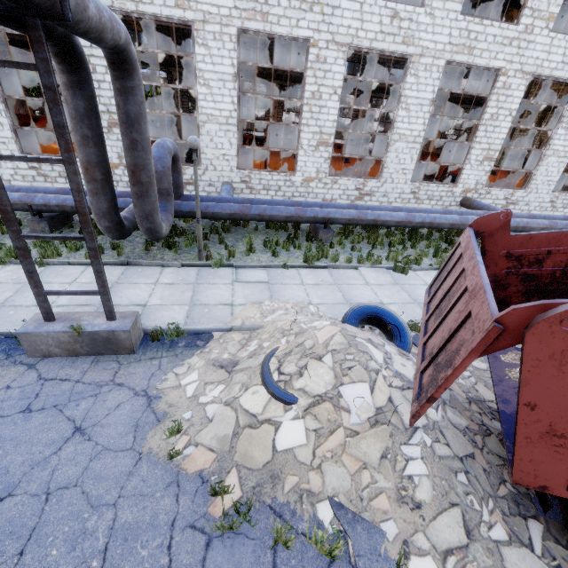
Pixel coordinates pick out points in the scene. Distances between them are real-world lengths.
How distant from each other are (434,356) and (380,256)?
7.06m

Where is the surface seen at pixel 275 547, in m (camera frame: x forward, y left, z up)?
(3.10, 0.09, -2.88)

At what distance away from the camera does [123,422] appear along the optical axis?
164 inches

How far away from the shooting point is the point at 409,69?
12.4m

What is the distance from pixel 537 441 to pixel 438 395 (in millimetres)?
766

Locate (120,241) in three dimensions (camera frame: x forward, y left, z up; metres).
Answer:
(8.94, 5.15, 1.33)

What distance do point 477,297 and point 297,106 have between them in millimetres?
50756

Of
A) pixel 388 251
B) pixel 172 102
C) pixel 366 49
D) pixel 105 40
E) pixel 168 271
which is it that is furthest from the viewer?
pixel 172 102

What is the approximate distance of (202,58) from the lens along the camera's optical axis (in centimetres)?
1120

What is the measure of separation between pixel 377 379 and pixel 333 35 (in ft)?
44.4

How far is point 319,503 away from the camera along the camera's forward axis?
11.3ft

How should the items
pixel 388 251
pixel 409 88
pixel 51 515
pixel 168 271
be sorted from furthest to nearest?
1. pixel 409 88
2. pixel 388 251
3. pixel 168 271
4. pixel 51 515

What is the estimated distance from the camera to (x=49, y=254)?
313 inches

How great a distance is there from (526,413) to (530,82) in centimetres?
4261

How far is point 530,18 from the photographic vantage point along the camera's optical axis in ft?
39.7

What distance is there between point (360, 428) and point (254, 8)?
46.8ft

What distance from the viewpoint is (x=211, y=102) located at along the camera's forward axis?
12.0 metres

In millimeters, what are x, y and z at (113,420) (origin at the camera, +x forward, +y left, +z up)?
(4180, 2514, -2005)

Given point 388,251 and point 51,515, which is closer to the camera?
point 51,515

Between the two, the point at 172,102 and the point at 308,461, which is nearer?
the point at 308,461

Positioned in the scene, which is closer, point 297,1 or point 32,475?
point 32,475

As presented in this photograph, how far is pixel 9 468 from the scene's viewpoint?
3527 mm

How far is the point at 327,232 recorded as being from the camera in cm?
1092
